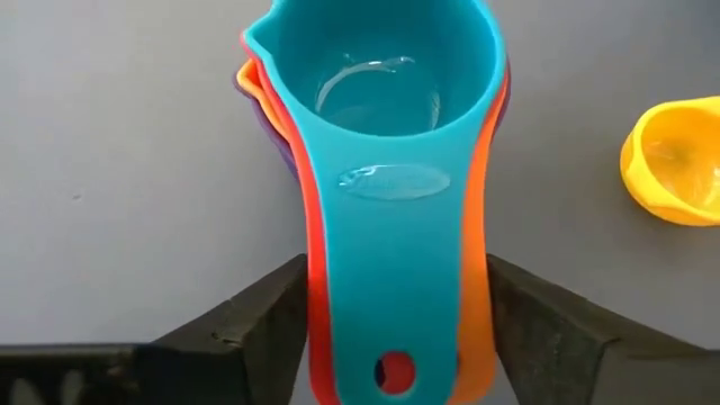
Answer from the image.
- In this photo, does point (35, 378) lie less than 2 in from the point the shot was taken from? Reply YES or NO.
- YES
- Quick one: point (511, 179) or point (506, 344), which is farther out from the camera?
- point (511, 179)
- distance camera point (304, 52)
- approx. 4.7 in
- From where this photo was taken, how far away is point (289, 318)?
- approx. 3.2 in
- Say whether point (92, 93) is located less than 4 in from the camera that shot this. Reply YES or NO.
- NO
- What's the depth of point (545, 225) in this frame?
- approx. 5.2 in
